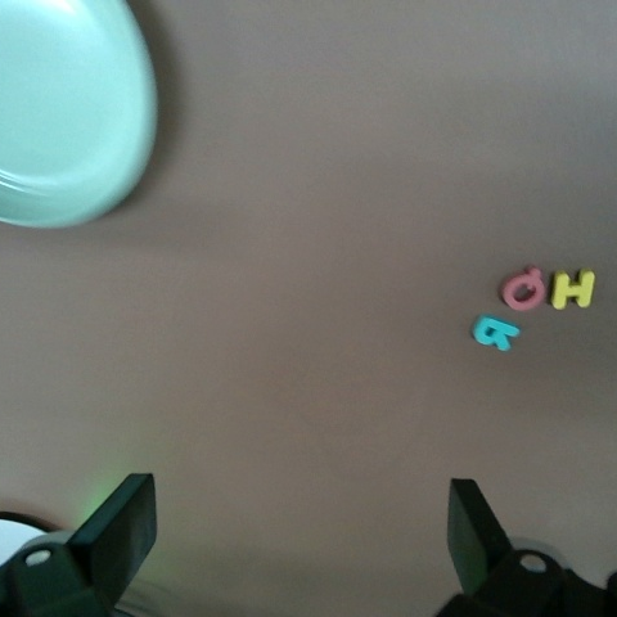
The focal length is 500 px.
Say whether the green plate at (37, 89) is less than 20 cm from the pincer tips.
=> No
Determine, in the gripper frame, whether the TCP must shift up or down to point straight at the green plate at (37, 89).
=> Up
